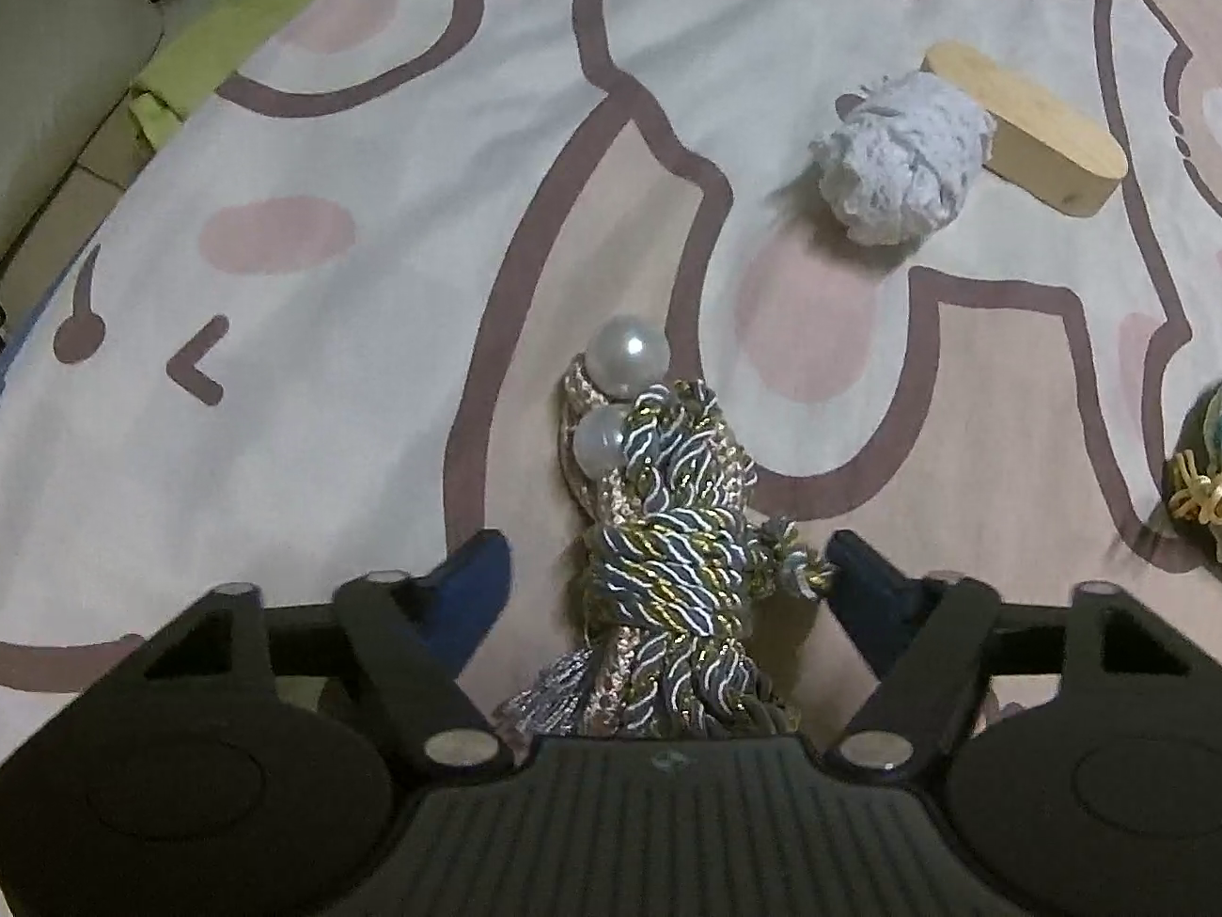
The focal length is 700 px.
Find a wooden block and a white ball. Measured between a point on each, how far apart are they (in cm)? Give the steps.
Wooden block: at (1058, 154), depth ≈ 22.0 cm
White ball: at (625, 354), depth ≈ 15.0 cm
Difference across the image ≈ 17.1 cm
Depth difference = 22.0 − 15.0 = 7.0 cm
Distance = √(difference across the image² + depth difference²) = √(17.1² + 7.0²) = 18.5 cm
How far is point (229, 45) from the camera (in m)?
0.415
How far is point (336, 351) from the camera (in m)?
0.170
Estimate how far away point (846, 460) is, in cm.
18.4
